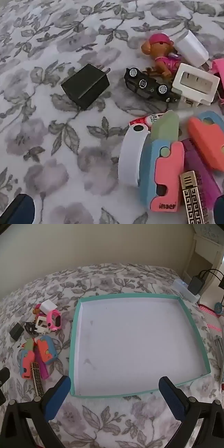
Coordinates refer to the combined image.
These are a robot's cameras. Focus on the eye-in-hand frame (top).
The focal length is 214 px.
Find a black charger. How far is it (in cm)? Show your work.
Position in the image: (86, 88)
Edges: (70, 99), (101, 70)
Size in the image = sqrt((101 - 70)**2 + (99 - 70)**2) = 42 px
Real size ~ 5.5 cm
Distance from the camera = focal length * real size / size in the image = 214 * 5.5 / 42 = 28.0 cm
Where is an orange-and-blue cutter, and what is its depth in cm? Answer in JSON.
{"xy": [217, 143], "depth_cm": 20.2}
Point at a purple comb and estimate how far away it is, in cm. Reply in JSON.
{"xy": [199, 174], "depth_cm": 20.1}
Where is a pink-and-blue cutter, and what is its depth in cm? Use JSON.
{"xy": [162, 174], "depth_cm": 19.6}
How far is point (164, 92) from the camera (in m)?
0.23
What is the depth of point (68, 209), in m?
0.23
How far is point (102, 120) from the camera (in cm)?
26.7
